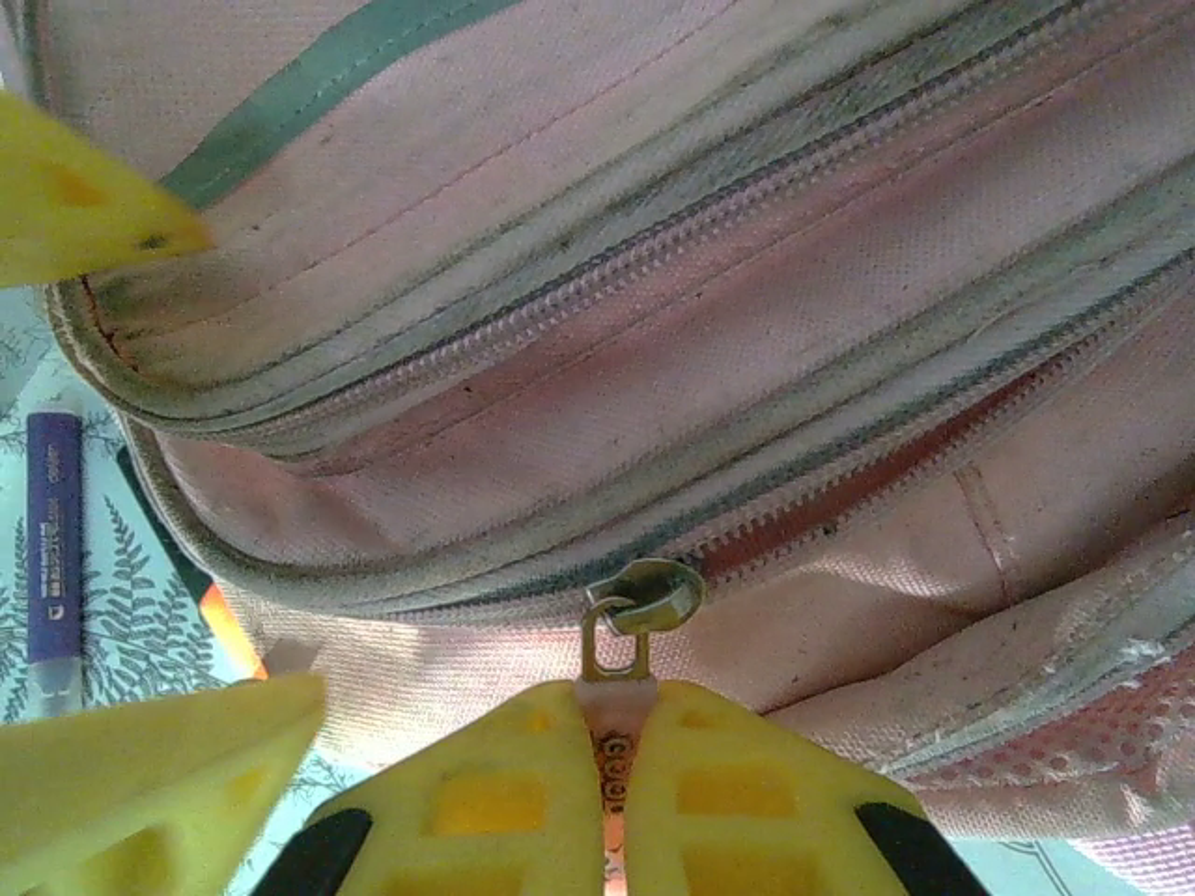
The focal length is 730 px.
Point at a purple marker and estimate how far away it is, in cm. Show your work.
Position in the image: (51, 430)
Opposite edges: (28, 562), (81, 562)
Apparent size = 81 - 28 = 53 px
Actual size ≈ 1.9 cm
Depth = focal length × actual size / apparent size = 730 × 1.9 / 53 = 26.2 cm
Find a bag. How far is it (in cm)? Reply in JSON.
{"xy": [794, 299], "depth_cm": 9.2}
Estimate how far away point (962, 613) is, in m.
0.10
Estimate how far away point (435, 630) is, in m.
0.11
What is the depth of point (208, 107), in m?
0.12
